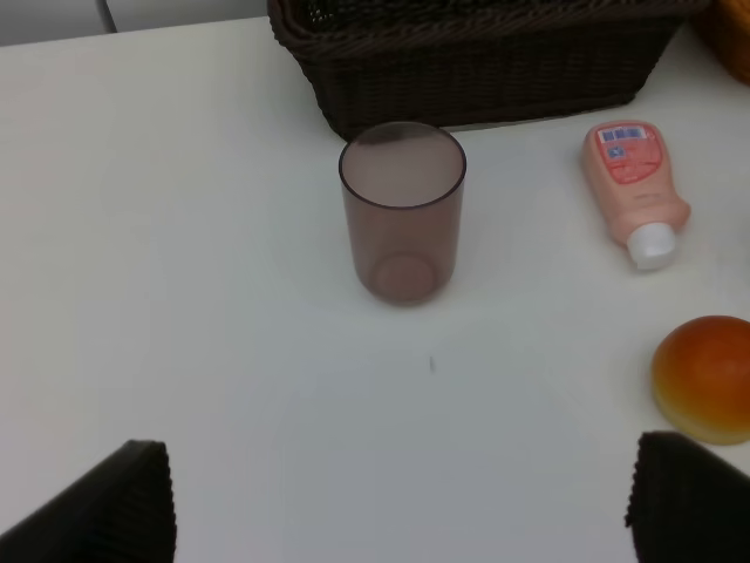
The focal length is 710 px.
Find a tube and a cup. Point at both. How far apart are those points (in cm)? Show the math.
Tube: pixel (634, 188), depth ≈ 44.3 cm
Cup: pixel (402, 211), depth ≈ 35.7 cm
Difference across the image ≈ 14.8 cm
Depth difference = 44.3 - 35.7 = 8.6 cm
Distance = sqrt(difference across the image^2 + depth difference^2) = sqrt(14.8^2 + 8.6^2) = 17.1 cm
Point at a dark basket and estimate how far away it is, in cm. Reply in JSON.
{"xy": [468, 59], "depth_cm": 46.7}
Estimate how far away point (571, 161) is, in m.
0.509
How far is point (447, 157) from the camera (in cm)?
39.1
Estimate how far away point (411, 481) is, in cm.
36.8
